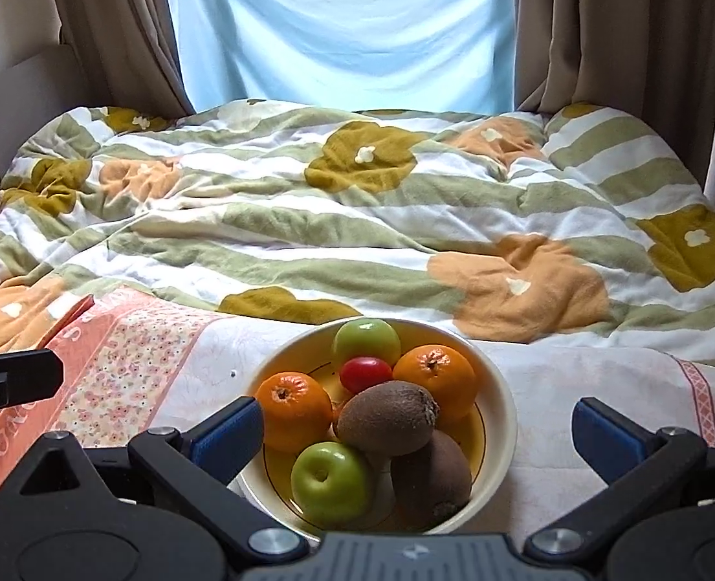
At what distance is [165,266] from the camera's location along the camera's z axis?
885mm

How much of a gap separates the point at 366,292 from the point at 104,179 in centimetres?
79.0

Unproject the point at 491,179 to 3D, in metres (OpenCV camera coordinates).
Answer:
(0.253, -0.213, 0.880)

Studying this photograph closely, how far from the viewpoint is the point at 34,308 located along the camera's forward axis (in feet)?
2.656

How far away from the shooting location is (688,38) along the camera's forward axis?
0.930 metres

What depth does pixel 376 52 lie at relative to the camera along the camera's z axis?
4.575 ft

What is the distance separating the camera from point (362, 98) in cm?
148.2

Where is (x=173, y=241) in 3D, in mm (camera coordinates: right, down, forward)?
(-376, -99, 931)

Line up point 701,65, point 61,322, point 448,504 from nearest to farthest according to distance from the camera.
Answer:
1. point 448,504
2. point 61,322
3. point 701,65

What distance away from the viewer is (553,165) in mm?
1022

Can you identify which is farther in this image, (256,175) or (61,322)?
(256,175)

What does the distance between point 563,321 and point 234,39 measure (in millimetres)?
1415

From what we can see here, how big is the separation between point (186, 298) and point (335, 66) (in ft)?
3.314

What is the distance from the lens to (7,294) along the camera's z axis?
2.684 ft

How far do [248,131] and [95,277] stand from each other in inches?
22.89

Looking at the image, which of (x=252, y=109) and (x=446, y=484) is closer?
(x=446, y=484)

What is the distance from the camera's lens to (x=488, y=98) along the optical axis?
4.564 feet

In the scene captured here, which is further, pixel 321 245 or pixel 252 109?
pixel 252 109

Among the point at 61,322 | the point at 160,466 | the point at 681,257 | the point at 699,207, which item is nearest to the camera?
the point at 160,466

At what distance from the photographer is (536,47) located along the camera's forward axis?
1.082 meters

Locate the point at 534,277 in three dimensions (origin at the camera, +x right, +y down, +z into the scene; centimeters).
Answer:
(27.2, -2.0, 70.9)

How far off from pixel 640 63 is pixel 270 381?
3.913ft

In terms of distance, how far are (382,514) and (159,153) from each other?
3.952 feet
